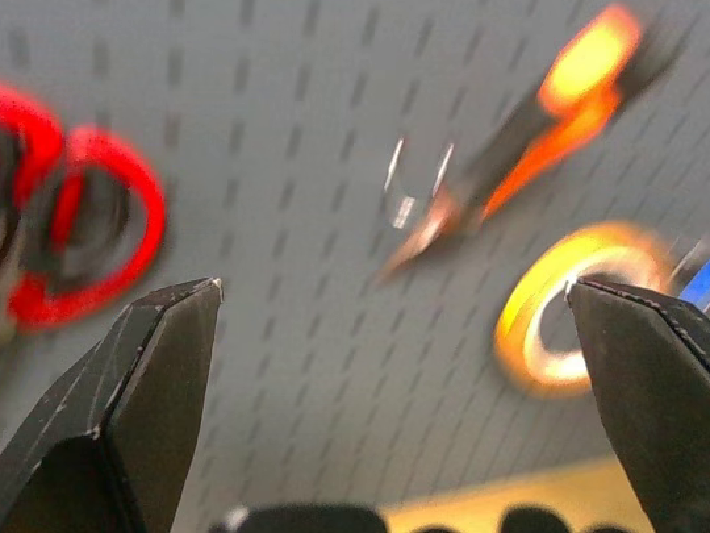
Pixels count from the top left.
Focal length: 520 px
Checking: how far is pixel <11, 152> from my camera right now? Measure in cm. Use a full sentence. From where the picture was taken, pixel <11, 152> is about 16.3 centimetres away.
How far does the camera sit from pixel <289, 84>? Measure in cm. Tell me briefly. By my estimate, pixel <289, 84> is 19.5 centimetres from the camera.
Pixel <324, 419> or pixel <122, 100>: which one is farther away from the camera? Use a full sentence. Given pixel <324, 419> and pixel <122, 100>, the farther one from the lens is pixel <324, 419>.
